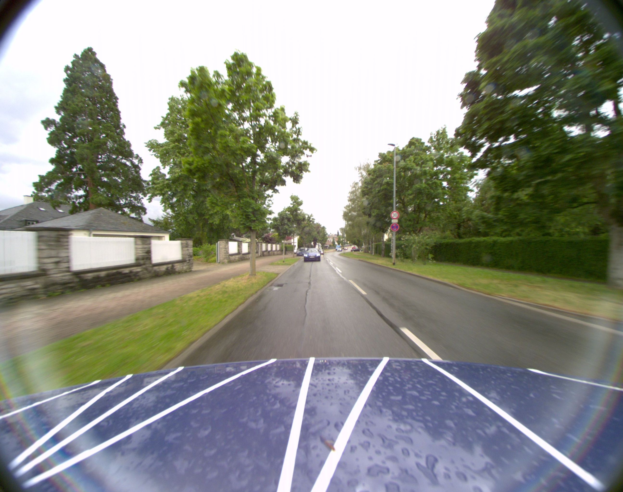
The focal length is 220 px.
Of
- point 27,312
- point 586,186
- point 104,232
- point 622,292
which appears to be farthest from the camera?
point 104,232

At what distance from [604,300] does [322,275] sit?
10021mm

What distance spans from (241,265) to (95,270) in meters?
10.6

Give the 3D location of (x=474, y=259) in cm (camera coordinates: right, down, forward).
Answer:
(1348, 91, 1822)

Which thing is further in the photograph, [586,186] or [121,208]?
[121,208]

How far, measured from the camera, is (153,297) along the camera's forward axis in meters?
6.77

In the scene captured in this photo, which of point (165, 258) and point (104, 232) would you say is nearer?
point (165, 258)

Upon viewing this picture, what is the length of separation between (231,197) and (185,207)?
740 inches

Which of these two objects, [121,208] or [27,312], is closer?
[27,312]

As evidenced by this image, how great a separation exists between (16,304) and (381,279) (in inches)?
474

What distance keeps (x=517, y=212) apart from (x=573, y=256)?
23.2 ft

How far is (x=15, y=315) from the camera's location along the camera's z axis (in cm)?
490

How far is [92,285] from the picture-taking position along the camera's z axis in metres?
7.18

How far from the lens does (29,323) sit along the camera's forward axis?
4422mm

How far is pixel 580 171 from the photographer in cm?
550

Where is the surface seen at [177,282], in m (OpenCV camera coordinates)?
(-6.00, 1.50, 9.68)

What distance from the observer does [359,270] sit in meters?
14.8

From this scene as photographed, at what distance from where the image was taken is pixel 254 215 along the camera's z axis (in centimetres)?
964

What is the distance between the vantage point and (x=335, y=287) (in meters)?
9.09

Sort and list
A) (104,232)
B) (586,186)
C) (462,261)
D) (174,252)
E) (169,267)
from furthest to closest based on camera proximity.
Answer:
(462,261)
(104,232)
(174,252)
(169,267)
(586,186)

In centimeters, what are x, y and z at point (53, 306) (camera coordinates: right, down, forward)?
(-670, 150, 566)

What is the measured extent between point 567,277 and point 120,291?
2073cm

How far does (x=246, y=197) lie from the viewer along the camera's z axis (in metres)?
9.96
